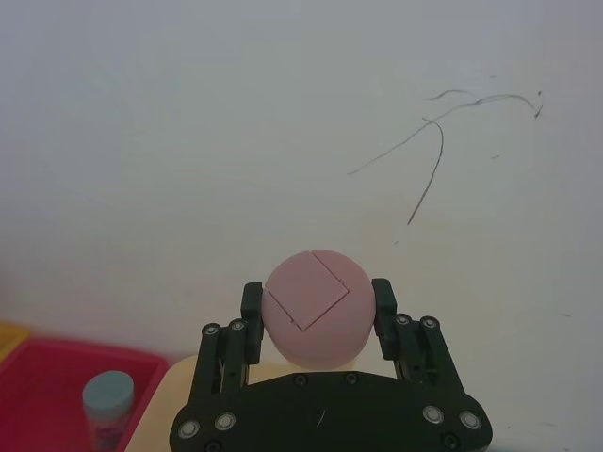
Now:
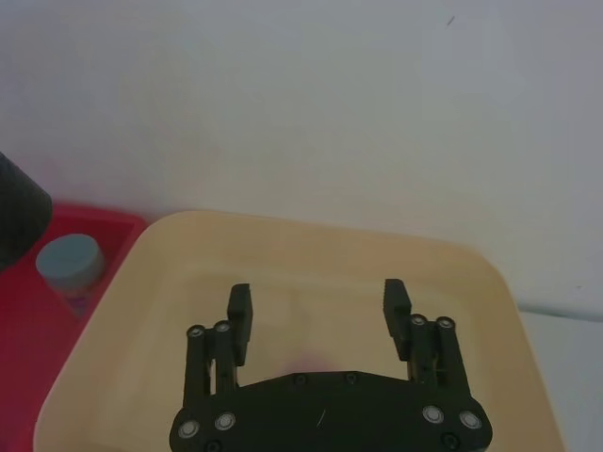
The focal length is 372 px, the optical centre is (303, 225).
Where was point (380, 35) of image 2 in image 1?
[356, 245]
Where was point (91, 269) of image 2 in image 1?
[127, 402]
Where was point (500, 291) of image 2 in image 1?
hidden
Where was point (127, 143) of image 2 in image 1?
[167, 299]
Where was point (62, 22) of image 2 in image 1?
[149, 222]
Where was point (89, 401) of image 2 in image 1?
out of view
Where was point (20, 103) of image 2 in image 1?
[94, 266]
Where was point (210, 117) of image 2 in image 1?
[235, 285]
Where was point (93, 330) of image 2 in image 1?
out of view
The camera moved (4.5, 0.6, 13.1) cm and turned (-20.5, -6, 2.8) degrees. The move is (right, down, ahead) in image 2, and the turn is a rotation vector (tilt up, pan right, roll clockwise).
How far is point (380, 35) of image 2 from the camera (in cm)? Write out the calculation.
Same point in image 1: (356, 245)
Lens distortion: small
Without the rotation = (356, 245) rotated by (20.5, 6, -2.8) degrees = (398, 103)
Parallax in y = 103 − 35 = 68 px
Pixels from centre = 103 − 225 = -122 px
Depth = (focal length × move down − pixels from centre × move ahead) / parallax = (372 × 0.6 − (-122) × 13.1) / 68 = (223.2 − (-1598.2)) / 68 = 1821.4 / 68 = 26.8 cm
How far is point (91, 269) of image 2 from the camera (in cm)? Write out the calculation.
Same point in image 1: (127, 402)
Lens distortion: small
Without the rotation = (127, 402) rotated by (20.5, 6, -2.8) degrees = (191, 260)
Parallax in x = 191 − 91 = 100 px
Pixels from centre = 191 − 303 = -112 px
Depth = (focal length × move right − pixels from centre × move ahead) / parallax = (372 × 4.5 − (-112) × 13.1) / 100 = (1674 − (-1467.2)) / 100 = 3141.2 / 100 = 31.4 cm
